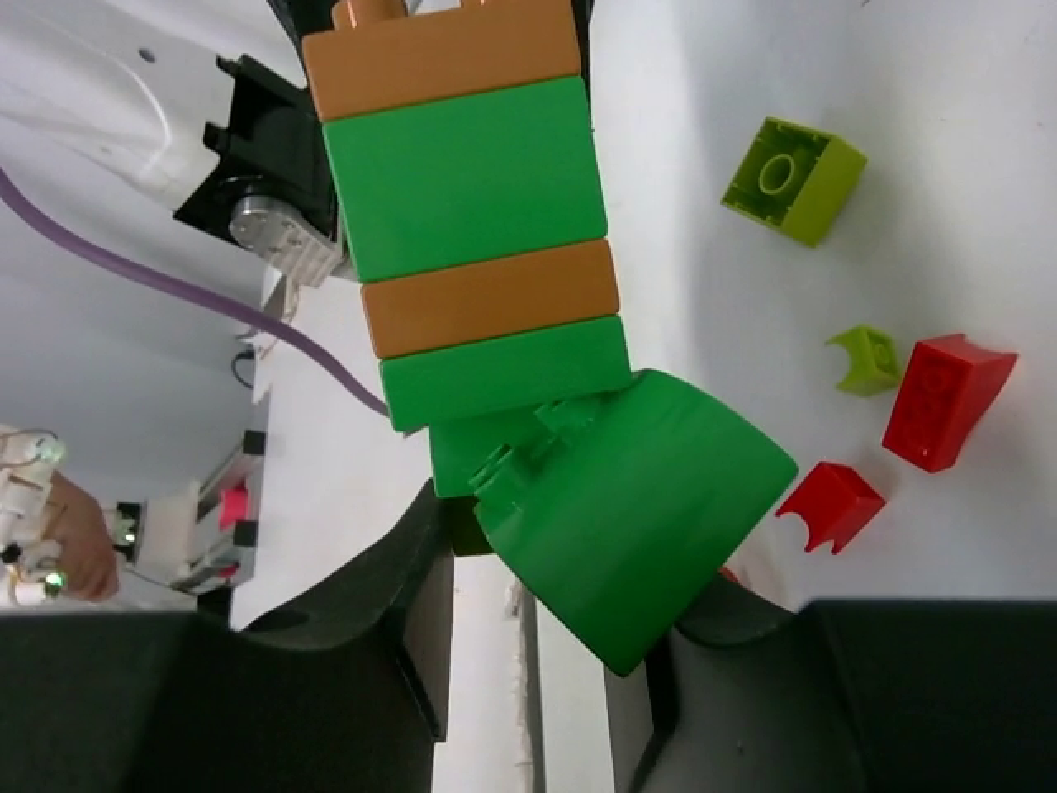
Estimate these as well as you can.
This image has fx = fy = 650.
Judging from the image, the brown brick at (564, 284) is about 3.0 cm long.
The green curved brick at (639, 486) has a width of 2.8 cm.
